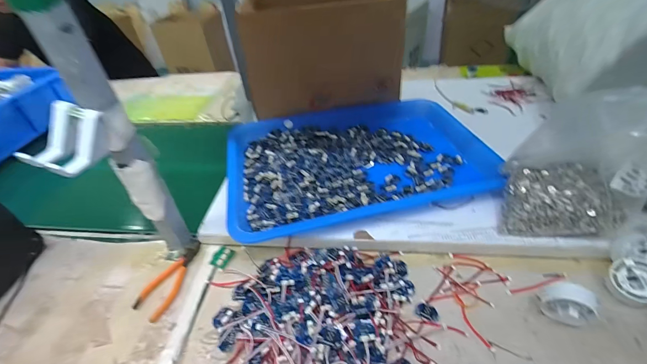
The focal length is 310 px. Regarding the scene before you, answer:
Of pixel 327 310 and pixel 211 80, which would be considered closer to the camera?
pixel 327 310

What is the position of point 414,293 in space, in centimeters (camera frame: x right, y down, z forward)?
(12.8, 15.5, 43.6)

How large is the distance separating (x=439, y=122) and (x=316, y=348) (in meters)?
0.547

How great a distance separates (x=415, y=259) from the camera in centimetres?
47.6

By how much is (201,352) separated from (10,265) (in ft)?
1.230

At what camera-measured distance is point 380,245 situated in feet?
1.591

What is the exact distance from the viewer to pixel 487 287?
1.416ft

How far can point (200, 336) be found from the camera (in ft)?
1.369

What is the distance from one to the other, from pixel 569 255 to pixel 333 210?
1.151 feet

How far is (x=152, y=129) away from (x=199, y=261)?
0.570 metres

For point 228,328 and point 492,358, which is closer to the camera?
point 492,358

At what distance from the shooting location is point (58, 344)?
428 millimetres

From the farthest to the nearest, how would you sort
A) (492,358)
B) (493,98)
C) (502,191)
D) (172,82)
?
(172,82)
(493,98)
(502,191)
(492,358)

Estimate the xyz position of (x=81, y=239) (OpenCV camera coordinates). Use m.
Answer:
(-0.447, 0.106, 0.578)

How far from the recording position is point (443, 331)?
394 mm

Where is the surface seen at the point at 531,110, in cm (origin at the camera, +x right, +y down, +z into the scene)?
(52.0, -17.9, 78.0)

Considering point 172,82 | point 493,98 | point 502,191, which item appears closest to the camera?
point 502,191

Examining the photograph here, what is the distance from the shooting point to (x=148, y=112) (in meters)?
0.972

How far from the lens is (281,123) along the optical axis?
27.84 inches

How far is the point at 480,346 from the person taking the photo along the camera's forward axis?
0.373 meters

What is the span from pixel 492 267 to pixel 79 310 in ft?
2.005

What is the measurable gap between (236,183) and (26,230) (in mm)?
362

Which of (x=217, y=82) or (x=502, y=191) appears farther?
(x=217, y=82)
